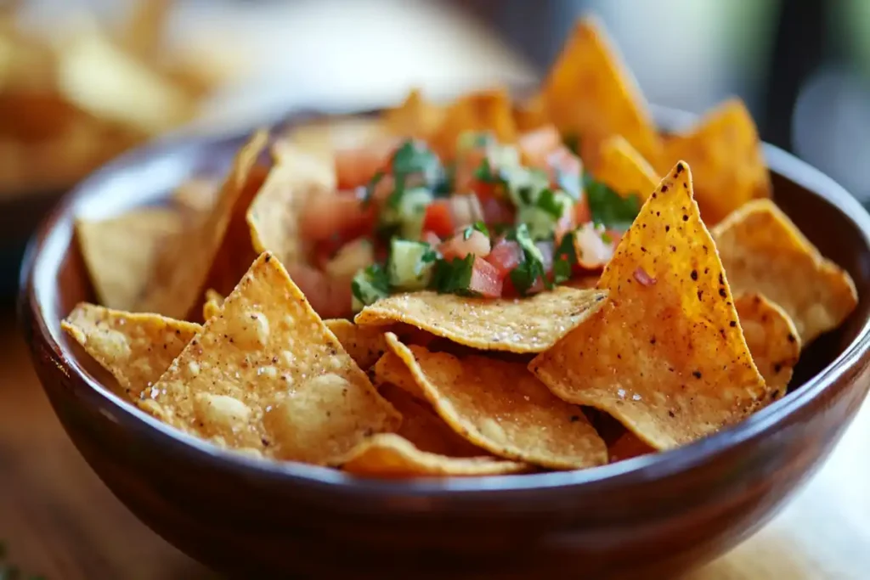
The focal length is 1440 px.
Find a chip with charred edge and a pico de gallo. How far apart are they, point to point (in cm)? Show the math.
Chip with charred edge: pixel (662, 331), depth ≈ 31.4 cm
Pico de gallo: pixel (462, 221), depth ≈ 35.3 cm
Difference in the image plane ≈ 5.0 cm
Depth difference = 35.3 − 31.4 = 3.9 cm
Distance = √(difference in the image plane² + depth difference²) = √(5.0² + 3.9²) = 6.3 cm
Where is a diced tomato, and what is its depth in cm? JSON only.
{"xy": [336, 216], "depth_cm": 36.6}
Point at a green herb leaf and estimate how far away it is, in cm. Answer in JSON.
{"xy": [611, 205], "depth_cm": 37.1}
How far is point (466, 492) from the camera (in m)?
0.265
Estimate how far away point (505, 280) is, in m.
0.337
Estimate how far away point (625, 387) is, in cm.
30.9
